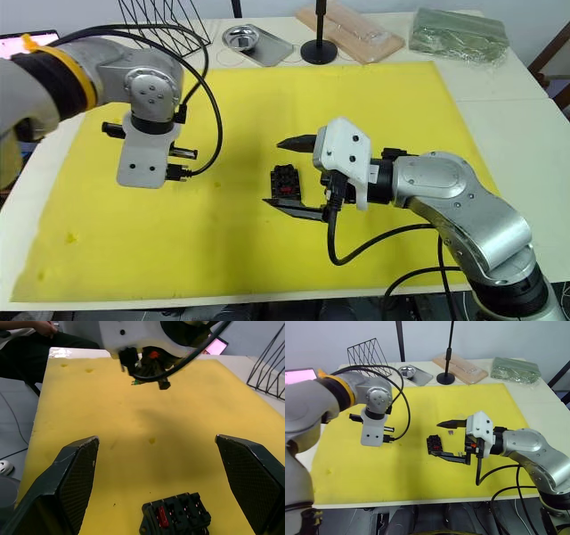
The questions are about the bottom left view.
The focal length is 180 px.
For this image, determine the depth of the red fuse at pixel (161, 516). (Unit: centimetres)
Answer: Estimated at 17.5 cm.
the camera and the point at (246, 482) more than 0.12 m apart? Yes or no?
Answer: no
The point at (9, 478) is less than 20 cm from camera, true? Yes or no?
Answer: no
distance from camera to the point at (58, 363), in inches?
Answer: I'd say 16.6 in.
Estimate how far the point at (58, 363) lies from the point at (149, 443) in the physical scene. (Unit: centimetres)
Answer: About 31.1 cm, straight-line.
